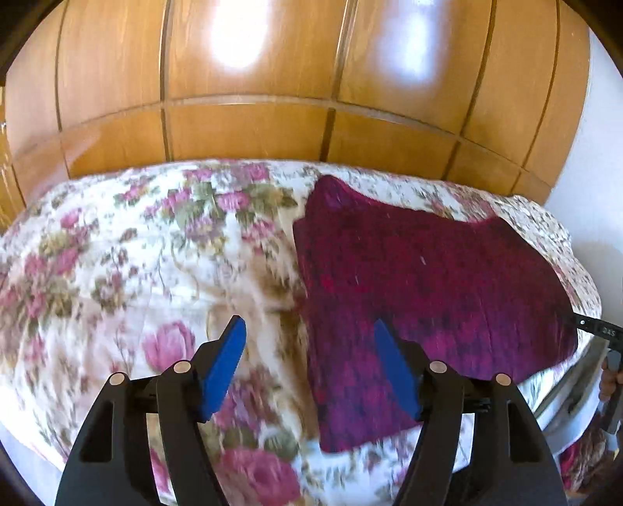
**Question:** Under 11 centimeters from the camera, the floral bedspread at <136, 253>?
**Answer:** no

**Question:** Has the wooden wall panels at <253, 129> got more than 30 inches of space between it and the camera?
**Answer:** no

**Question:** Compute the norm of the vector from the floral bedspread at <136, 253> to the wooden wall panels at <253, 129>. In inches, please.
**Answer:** 15.4 inches

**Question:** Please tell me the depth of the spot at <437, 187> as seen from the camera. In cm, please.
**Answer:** 52.5 centimeters

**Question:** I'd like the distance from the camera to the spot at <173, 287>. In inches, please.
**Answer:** 9.4 inches

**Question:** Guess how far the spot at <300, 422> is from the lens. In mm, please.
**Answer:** 161 millimeters

